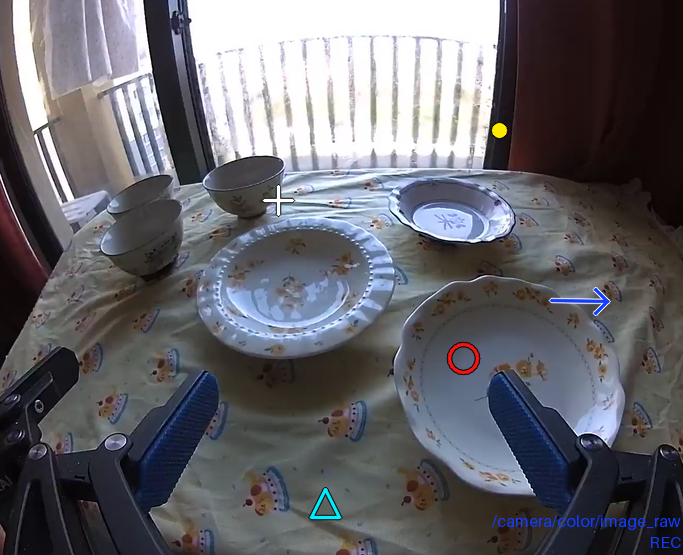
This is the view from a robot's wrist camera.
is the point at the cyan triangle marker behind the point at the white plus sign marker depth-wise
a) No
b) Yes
a)
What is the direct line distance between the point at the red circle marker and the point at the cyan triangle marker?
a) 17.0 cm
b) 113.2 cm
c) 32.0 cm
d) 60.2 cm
a)
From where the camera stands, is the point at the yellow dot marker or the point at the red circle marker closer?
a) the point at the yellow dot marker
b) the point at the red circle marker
b)
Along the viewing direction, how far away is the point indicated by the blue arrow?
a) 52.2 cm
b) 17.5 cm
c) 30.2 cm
c)
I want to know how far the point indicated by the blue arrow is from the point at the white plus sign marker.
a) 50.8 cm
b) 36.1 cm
a)
